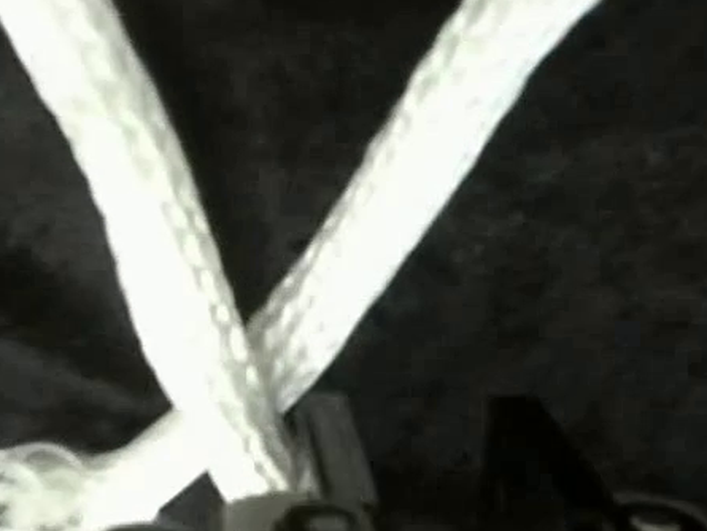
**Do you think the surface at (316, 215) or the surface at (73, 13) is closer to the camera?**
The surface at (73, 13) is closer.

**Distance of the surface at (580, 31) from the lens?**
Approximately 6.6 inches.

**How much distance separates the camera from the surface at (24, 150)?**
The camera is 6.8 inches from the surface at (24, 150).

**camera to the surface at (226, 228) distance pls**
It's about 7.0 inches away.

